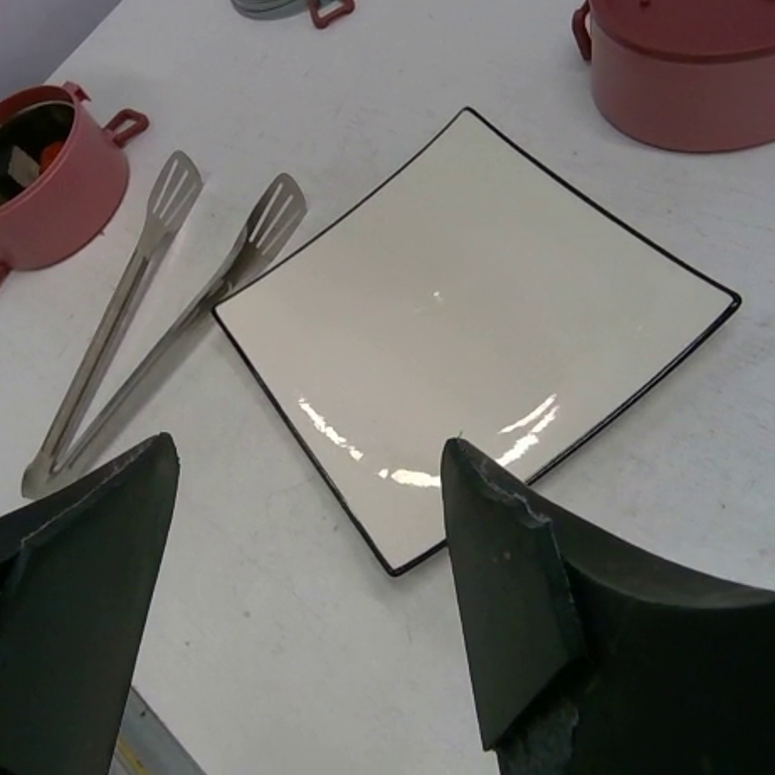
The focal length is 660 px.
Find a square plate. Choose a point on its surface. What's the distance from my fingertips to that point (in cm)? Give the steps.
Where the fingertips would meet: pixel (306, 455), depth ~ 14.9 cm
Square plate: pixel (478, 305), depth ~ 37.2 cm
Ahead = object depth - fingertip depth = 37.2 - 14.9 = 22.3 cm
Right of the fingertips ~ 8.7 cm
Down from the fingertips ~ -6.0 cm
Distance = sqrt(ahead**2 + right**2 + down**2) = sqrt(22.3**2 + 8.7**2 + (-6.0)**2) = 24.7 cm
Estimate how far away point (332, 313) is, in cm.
40.2
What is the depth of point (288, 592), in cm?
35.0
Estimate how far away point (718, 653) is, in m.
0.047
